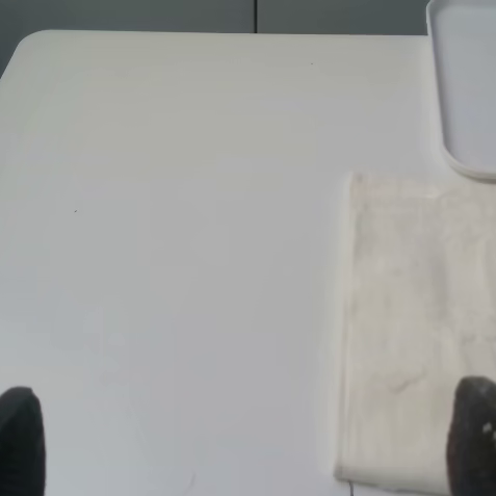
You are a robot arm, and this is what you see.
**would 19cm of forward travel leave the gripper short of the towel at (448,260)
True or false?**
true

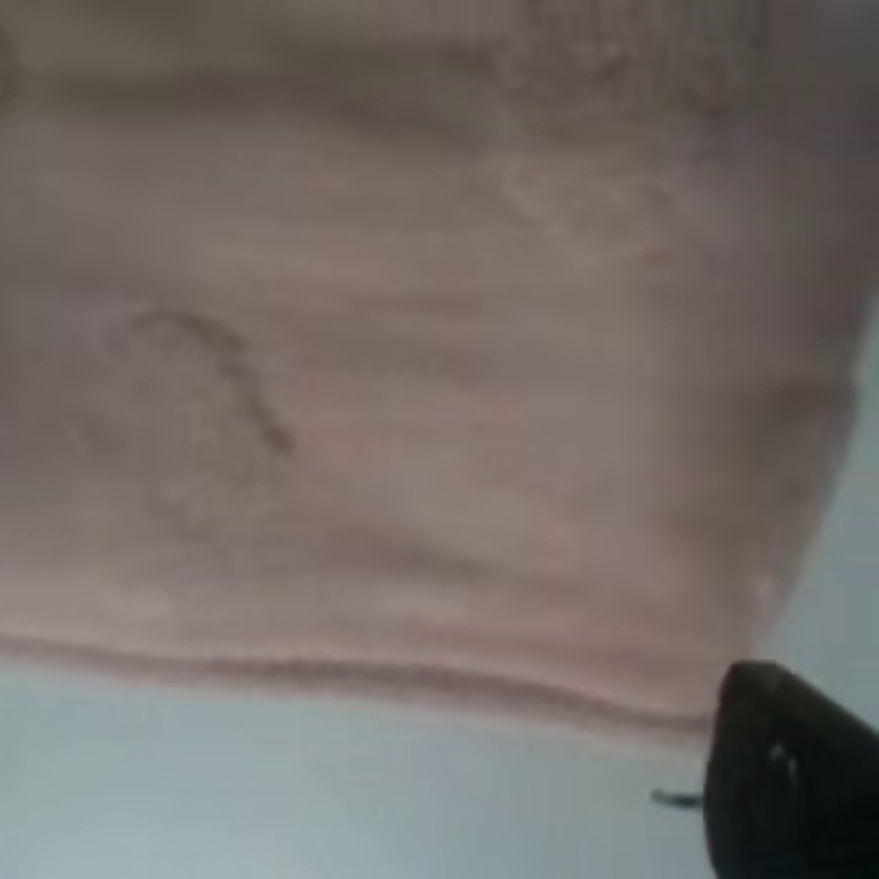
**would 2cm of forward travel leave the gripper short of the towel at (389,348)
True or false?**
true

